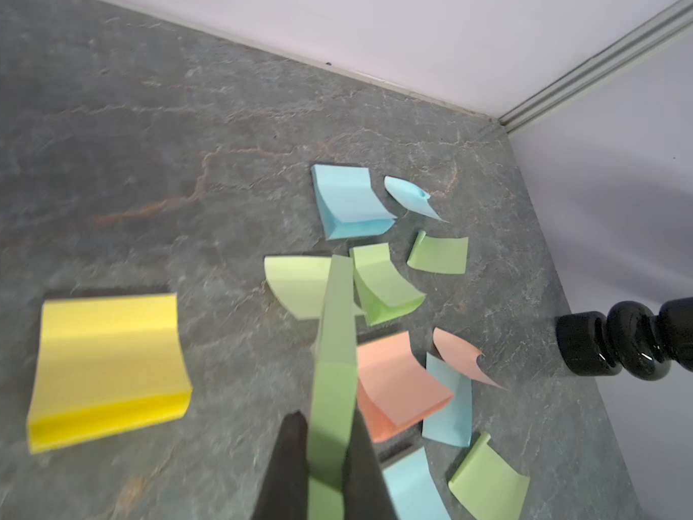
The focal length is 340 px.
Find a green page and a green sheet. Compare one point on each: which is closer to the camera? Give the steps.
Green page: pixel (437, 254), depth ~ 40.2 cm
Green sheet: pixel (390, 298), depth ~ 32.6 cm
Depths: 32.6 < 40.2
Answer: green sheet
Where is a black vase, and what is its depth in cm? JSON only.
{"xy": [637, 340], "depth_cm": 45.9}
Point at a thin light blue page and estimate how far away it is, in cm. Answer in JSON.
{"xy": [421, 511], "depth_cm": 28.8}
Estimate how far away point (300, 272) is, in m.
0.32
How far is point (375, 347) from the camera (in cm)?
32.5
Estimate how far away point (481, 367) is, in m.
0.41
